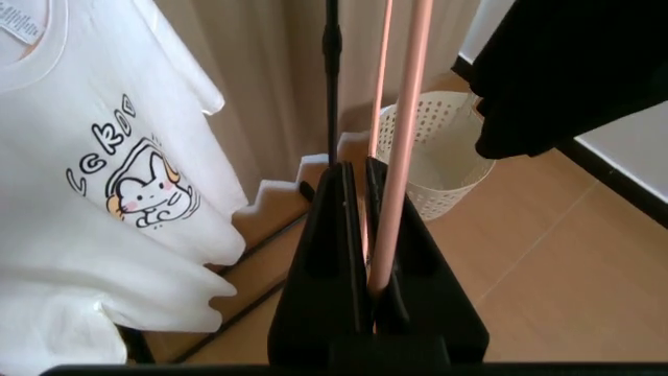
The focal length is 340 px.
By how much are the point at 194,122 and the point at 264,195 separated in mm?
720

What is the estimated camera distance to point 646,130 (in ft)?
3.859

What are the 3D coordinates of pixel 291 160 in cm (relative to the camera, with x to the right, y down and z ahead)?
(-14.9, -9.8, 124.0)

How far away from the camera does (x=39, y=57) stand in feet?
1.094

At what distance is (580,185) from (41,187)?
1.657 m

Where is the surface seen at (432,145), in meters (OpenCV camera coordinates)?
(0.402, -0.168, 1.389)

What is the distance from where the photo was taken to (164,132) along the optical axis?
575mm

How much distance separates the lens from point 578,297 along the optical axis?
116.0 centimetres

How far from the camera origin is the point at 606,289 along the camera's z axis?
1.171 m

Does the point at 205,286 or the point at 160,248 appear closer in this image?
the point at 160,248

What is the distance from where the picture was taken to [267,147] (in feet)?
3.778

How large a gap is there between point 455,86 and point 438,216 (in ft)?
2.290

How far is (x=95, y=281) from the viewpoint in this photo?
0.422m

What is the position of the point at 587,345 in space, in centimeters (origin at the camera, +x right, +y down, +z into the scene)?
(80.8, 50.4, 108.6)

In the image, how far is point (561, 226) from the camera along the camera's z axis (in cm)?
128.8

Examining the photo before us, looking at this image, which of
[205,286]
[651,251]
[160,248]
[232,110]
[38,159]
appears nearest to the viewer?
[38,159]

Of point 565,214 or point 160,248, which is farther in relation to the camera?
point 565,214

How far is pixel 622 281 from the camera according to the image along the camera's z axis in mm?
1184

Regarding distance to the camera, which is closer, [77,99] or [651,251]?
[77,99]

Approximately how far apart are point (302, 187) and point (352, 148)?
0.288 meters

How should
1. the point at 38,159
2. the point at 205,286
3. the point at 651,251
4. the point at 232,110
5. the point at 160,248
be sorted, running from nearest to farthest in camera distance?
the point at 38,159 → the point at 160,248 → the point at 205,286 → the point at 232,110 → the point at 651,251

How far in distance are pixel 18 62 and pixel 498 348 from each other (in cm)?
128.6

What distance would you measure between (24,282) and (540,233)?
4.692 feet
